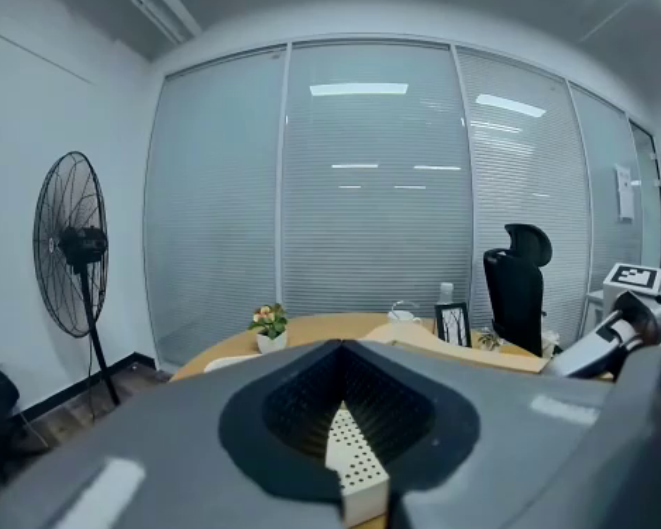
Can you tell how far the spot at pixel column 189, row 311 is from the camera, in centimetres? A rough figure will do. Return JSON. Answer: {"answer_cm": 125}
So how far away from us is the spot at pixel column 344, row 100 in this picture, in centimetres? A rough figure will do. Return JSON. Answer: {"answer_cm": 96}
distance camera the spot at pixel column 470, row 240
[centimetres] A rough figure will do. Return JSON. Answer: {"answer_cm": 100}
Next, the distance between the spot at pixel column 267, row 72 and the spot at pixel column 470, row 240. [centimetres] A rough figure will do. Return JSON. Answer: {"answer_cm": 156}
